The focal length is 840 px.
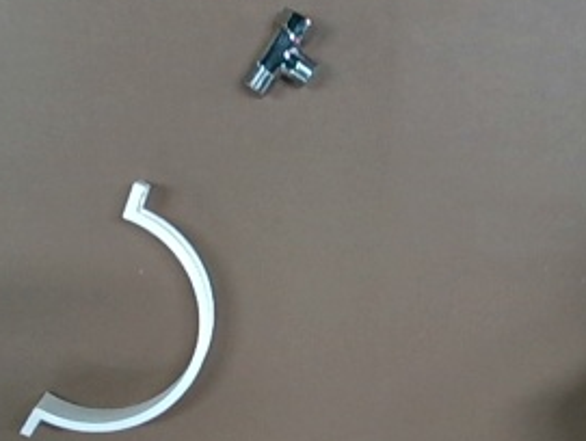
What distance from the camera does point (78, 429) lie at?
58.0 centimetres

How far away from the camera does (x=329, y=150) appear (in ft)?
1.87

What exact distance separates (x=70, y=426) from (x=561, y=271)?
1.167 ft

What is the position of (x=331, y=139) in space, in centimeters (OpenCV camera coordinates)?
(2.6, -5.5, 57.0)

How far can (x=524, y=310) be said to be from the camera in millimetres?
581

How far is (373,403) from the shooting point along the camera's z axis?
59.1cm

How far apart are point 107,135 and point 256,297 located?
151 mm

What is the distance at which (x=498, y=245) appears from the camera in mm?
576

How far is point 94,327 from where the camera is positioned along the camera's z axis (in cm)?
58.8

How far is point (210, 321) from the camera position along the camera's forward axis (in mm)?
573

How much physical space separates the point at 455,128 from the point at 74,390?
322mm

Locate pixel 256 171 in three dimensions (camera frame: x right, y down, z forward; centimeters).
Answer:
(-2.5, -3.3, 57.3)

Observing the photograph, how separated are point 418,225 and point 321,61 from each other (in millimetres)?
130

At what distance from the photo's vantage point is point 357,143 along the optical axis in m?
0.57

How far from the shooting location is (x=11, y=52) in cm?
56.6

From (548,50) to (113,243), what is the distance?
0.32 m

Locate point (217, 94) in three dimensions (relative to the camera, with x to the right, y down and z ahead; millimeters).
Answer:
(-51, -86, 567)

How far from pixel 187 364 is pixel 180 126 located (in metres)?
0.17
